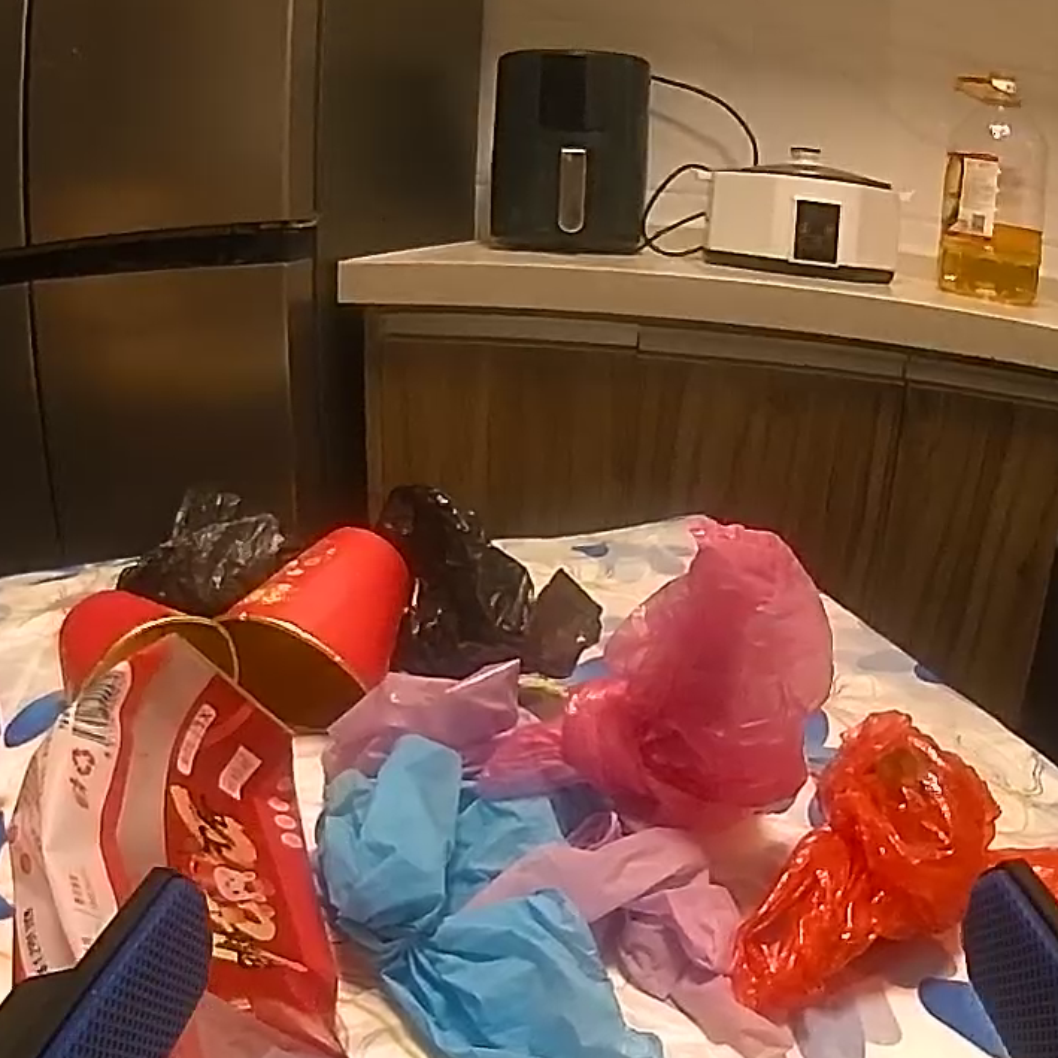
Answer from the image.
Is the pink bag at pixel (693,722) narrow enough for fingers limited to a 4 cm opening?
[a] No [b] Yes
[a] No
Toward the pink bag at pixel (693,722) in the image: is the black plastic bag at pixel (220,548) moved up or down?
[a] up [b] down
[b] down
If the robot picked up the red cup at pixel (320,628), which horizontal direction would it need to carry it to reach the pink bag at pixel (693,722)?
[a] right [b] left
[a] right
